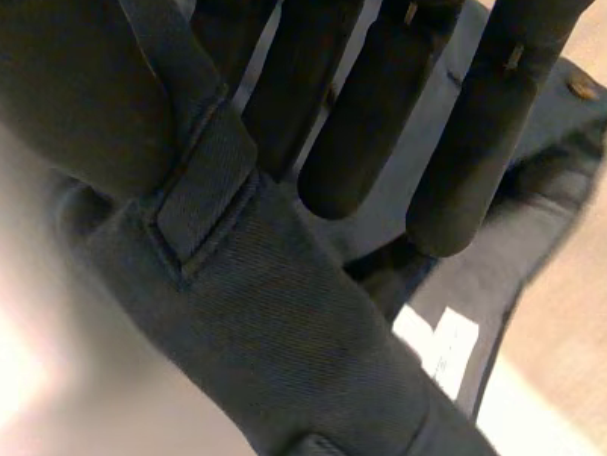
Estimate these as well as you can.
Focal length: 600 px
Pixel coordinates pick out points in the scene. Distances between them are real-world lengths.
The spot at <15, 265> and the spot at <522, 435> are 441 mm apart.
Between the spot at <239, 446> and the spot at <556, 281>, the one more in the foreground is the spot at <239, 446>.
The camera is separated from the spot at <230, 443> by 278 mm.
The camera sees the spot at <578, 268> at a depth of 591 mm.
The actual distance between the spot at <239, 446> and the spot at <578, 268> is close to 432 mm.
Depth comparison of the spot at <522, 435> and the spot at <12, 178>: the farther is the spot at <522, 435>.
